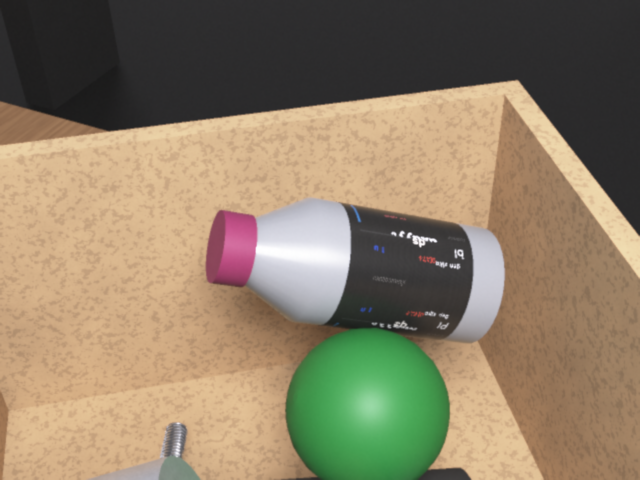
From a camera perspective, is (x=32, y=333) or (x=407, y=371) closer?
(x=407, y=371)

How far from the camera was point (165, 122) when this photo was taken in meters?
2.038

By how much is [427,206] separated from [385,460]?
173 mm

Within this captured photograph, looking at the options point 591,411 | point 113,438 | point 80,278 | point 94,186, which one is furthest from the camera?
point 113,438

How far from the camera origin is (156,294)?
45.9 cm

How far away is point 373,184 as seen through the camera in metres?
0.442

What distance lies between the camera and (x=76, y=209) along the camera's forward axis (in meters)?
0.415

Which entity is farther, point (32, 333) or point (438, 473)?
point (32, 333)

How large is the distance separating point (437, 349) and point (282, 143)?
17.8 centimetres

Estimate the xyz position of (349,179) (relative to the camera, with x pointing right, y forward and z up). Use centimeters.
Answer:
(1.5, 43.7, 3.1)

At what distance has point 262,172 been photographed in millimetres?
423

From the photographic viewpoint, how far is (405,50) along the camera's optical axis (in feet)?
7.509

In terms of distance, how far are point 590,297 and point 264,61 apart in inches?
77.82

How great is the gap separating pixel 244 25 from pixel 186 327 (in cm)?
205.7

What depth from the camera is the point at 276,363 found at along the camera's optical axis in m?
0.511

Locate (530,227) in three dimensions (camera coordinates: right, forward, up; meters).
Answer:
(0.101, 0.416, 0.006)

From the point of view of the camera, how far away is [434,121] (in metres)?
0.425

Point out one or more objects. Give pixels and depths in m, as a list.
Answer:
- bottle (362, 268): 0.340 m
